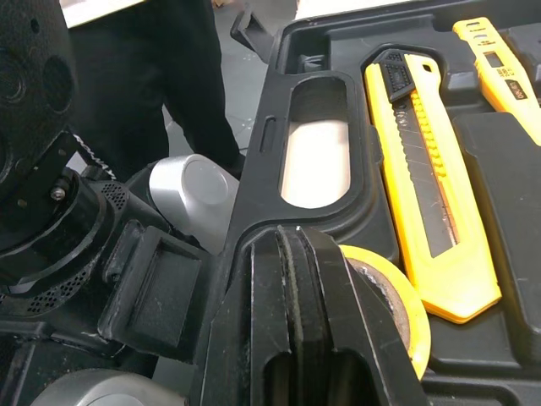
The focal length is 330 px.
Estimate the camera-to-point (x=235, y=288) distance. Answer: 6.9 cm.
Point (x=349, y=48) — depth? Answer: 21.5 cm.
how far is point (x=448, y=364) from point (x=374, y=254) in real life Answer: 3.4 cm.
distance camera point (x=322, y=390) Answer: 6.1 cm.
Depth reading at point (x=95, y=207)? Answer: 22.5 cm.
